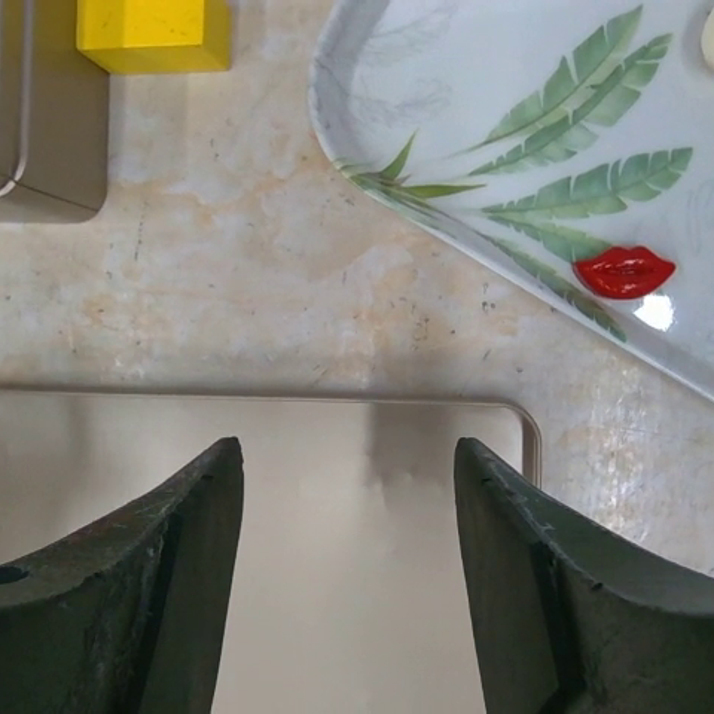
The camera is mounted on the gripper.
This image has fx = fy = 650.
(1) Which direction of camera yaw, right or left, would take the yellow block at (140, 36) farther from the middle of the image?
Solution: Right
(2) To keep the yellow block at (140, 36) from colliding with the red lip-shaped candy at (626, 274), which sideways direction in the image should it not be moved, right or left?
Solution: Right
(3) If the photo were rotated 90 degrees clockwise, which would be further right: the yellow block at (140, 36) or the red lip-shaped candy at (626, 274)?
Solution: The yellow block
